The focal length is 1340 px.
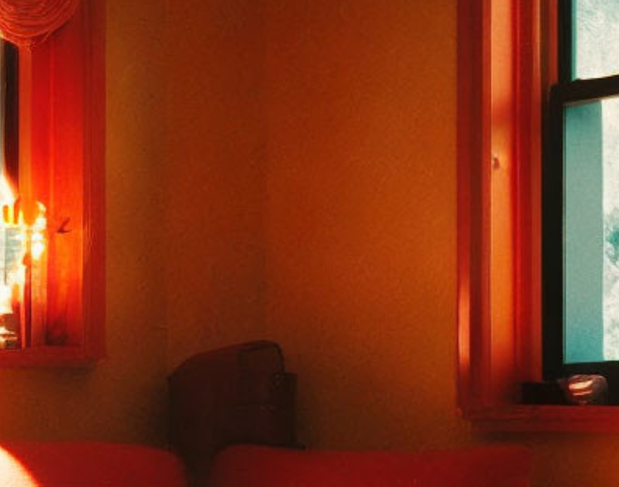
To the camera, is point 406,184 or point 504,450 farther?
point 406,184

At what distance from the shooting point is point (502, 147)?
343 centimetres

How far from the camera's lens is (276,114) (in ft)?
13.1

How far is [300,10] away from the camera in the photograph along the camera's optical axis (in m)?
3.97

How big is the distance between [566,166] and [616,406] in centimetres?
69

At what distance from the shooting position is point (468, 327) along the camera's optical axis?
3.37m

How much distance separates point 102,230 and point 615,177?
1335 mm

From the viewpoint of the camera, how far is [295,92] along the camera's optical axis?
3957mm

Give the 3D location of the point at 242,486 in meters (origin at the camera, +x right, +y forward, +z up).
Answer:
(-0.16, 3.18, -0.58)

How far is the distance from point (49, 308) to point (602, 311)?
4.67 ft

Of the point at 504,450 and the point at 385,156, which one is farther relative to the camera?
the point at 385,156

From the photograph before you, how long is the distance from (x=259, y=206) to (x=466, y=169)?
2.66 feet

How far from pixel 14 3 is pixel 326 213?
1.01 meters

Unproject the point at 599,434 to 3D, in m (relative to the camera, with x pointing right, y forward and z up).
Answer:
(0.69, 3.13, -0.45)

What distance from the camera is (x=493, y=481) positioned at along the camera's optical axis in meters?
2.93

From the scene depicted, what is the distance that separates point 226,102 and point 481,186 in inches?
35.9

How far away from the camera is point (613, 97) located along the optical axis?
131 inches

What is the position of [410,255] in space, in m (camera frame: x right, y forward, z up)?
(0.27, 3.60, -0.03)

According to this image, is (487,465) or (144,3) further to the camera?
(144,3)

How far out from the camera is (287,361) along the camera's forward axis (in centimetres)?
390

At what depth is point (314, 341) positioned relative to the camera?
3835mm
